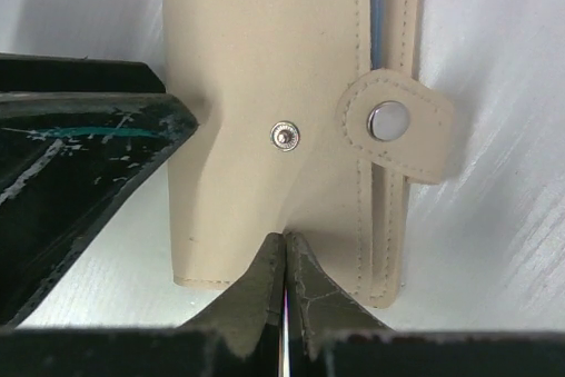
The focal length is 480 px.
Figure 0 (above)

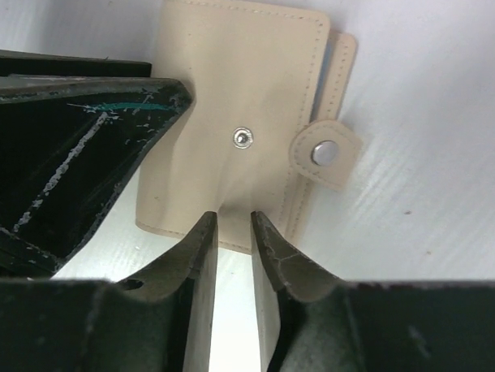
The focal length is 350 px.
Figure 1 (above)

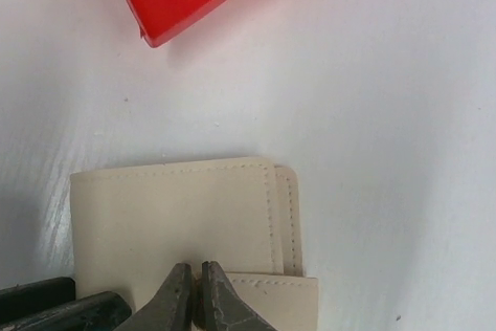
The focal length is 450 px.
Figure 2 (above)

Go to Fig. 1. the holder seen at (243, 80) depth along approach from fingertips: 0.040 meters
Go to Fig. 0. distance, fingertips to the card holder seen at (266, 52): 0.057 meters
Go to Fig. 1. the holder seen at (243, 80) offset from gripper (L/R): 0.004 meters to the right
